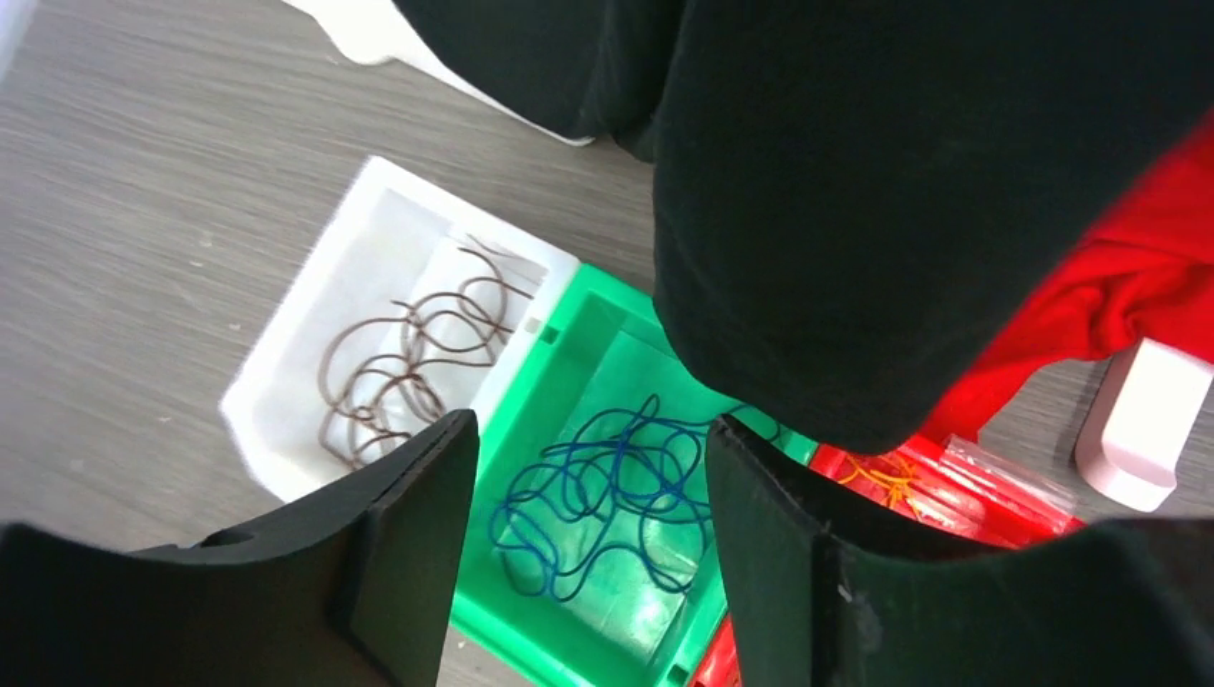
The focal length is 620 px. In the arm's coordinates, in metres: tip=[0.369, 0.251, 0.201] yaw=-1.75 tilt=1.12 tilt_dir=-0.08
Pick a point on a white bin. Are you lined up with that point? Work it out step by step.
White bin: pixel (385, 256)
Spot straight below the gripper: (662, 466)
Offset right in the picture ≈ -0.139 m
Offset up in the picture ≈ 0.108 m
Picture right, in the arm's axes = (cos(yaw), sin(yaw)) = (cos(-1.75), sin(-1.75)) = (-0.178, -0.984)
Picture up, in the arm's axes = (-sin(yaw), cos(yaw)) = (0.984, -0.178)
Move = offset right × picture right + offset up × picture up = -0.139 × (-0.178, -0.984) + 0.108 × (0.984, -0.178) = (0.131, 0.118) m
Target = tip + move = (0.369, 0.251) + (0.131, 0.118) = (0.500, 0.369) m
Distance to move = √(0.131² + 0.118²) = 0.176 m
Lined up (within 0.02 m)? 0.176 ≥ 0.02, so no
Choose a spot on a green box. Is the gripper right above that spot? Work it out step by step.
Green box: pixel (626, 637)
Spot straight below the gripper: (662, 466)
Offset right in the picture ≈ -0.020 m
Offset up in the picture ≈ -0.084 m
Picture right, in the arm's axes = (cos(yaw), sin(yaw)) = (cos(-1.75), sin(-1.75)) = (-0.178, -0.984)
Picture up, in the arm's axes = (-sin(yaw), cos(yaw)) = (0.984, -0.178)
Move = offset right × picture right + offset up × picture up = -0.020 × (-0.178, -0.984) + (-0.084) × (0.984, -0.178) = (-0.079, 0.035) m
Target = tip + move = (0.369, 0.251) + (-0.079, 0.035) = (0.290, 0.286) m
Distance to move = √((-0.079)² + 0.035²) = 0.086 m
Lined up (within 0.02 m)? 0.086 ≥ 0.02, so no
